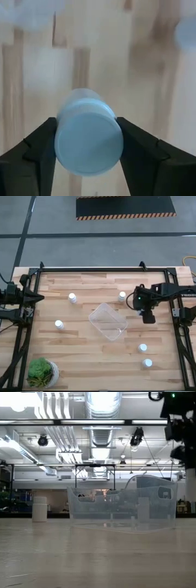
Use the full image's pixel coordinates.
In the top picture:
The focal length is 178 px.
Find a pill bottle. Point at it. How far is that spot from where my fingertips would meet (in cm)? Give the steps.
Where the fingertips would meet: at (90, 128), depth ≈ 10.9 cm
Pill bottle: at (89, 138), depth ≈ 8.8 cm
Ahead = object depth - fingertip depth = 8.8 - 10.9 = -2.1 cm
Right of the fingertips ≈ -0.2 cm
Down from the fingertips ≈ 0.1 cm
Distance = √(ahead² + right² + down²) = √((-2.1)² + (-0.2)² + 0.1²) = 2.1 cm
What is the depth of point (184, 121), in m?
0.212
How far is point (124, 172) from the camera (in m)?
0.091
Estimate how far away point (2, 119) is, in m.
0.211
